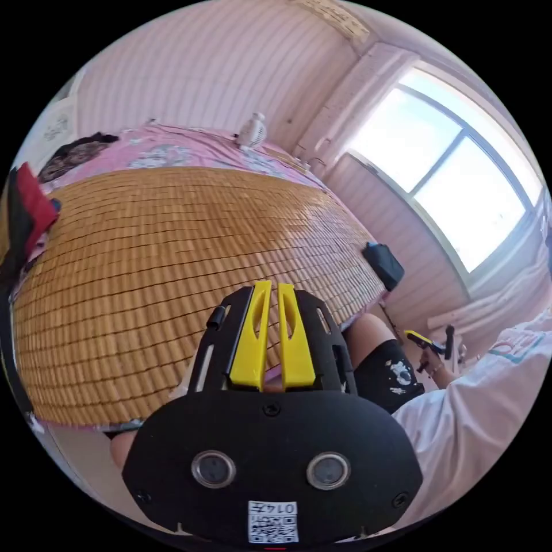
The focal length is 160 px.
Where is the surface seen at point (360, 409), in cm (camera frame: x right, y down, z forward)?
(3.0, 4.6, 4.3)

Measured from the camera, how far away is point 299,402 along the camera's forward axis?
47mm

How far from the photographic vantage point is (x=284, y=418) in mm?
42

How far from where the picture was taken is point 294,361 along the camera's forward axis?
2.65 inches

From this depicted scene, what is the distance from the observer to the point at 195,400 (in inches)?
1.76

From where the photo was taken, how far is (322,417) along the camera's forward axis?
0.04 meters

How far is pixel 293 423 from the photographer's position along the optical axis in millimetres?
40

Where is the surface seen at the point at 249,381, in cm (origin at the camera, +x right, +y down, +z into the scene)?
(-1.2, 4.1, 5.9)

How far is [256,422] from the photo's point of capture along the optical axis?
0.133ft

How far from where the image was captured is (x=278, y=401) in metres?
0.05

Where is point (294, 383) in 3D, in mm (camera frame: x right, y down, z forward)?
(7, 43, 60)

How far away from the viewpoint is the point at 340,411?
0.140 ft
